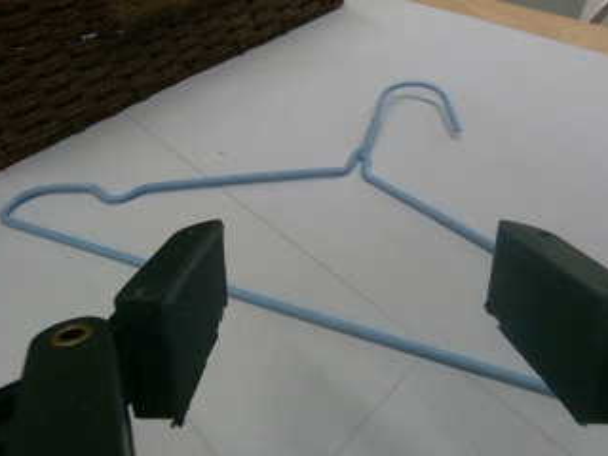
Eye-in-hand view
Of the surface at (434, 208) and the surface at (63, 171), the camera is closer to the surface at (434, 208).
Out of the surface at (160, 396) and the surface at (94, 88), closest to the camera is the surface at (160, 396).
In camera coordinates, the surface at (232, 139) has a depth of 292 millimetres.
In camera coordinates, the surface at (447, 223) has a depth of 223 millimetres.
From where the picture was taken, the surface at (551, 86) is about 298 millimetres away.
